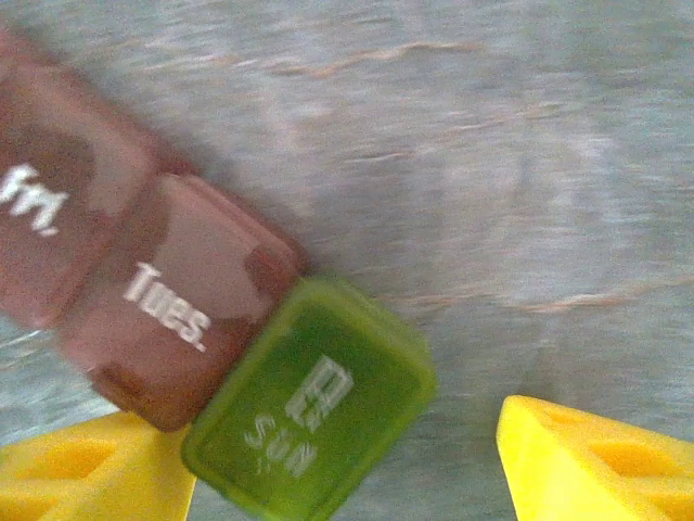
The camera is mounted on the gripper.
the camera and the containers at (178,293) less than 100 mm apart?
yes

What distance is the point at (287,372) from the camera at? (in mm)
66 mm

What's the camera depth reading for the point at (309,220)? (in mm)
90 mm

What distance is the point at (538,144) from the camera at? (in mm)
86 mm

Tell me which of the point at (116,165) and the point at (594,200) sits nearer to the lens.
the point at (116,165)

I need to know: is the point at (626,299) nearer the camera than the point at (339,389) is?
no

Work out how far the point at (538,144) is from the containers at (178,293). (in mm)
74 mm

